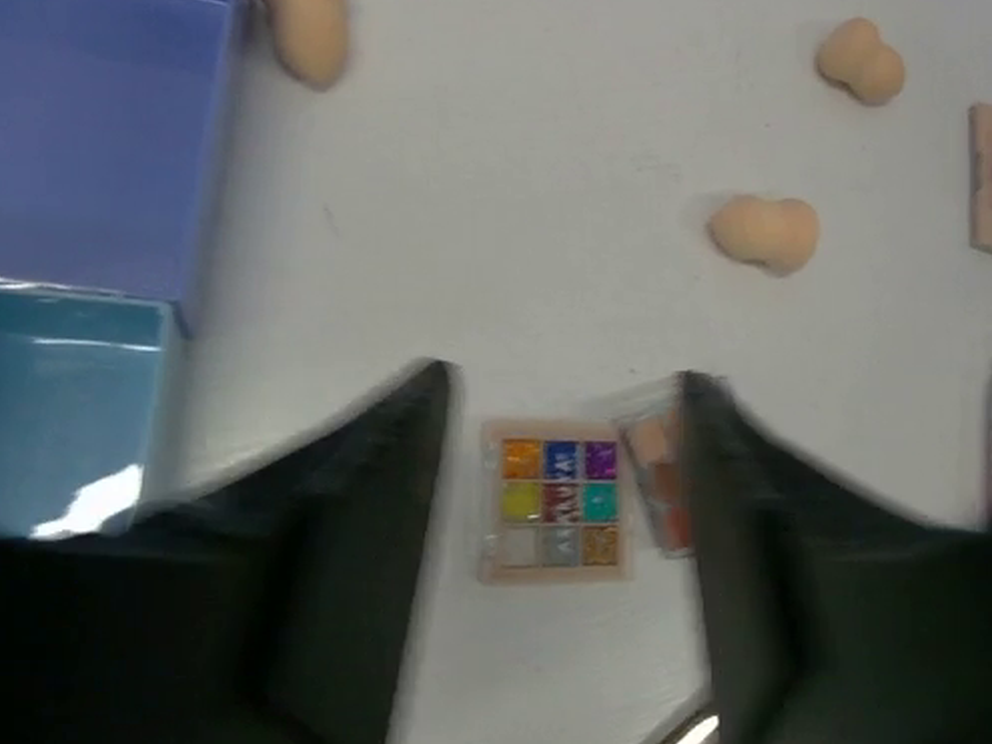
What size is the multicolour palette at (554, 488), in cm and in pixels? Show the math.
Real size ≈ 7.1 cm
Opposite edges: (554, 422), (554, 580)
Size in the image = 580 - 422 = 158 px
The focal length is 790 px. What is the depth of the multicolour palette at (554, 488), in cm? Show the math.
Depth = focal length * real size / size in the image = 790 * 7.1 / 158 = 35.5 cm
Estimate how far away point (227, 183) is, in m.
0.34
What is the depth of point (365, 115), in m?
0.38
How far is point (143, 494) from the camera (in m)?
0.26
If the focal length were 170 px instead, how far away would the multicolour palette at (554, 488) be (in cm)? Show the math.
Depth = focal length * real size / size in the image = 170 * 7.1 / 158 = 7.6 cm
